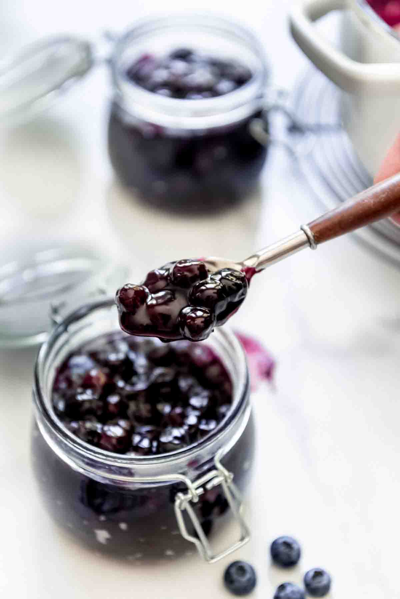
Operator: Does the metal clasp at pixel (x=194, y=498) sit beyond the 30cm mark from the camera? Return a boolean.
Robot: True
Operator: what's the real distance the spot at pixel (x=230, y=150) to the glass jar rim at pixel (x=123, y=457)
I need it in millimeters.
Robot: 228mm
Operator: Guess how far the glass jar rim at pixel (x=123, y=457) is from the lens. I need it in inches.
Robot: 19.9in
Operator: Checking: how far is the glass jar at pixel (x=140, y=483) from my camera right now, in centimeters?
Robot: 51.0cm
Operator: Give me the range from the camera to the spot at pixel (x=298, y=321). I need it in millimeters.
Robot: 647mm
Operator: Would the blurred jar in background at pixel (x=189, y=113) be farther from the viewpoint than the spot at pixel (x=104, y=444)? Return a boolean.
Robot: True
